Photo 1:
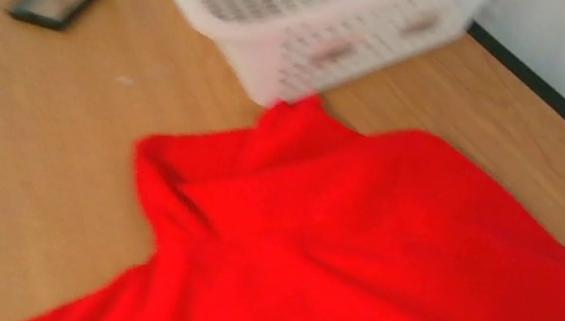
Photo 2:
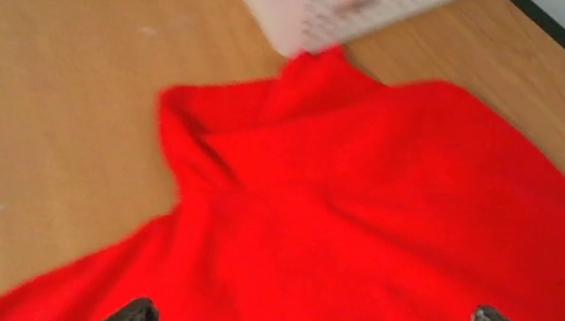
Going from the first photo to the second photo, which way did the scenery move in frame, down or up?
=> Up.
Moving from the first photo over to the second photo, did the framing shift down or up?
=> Down.
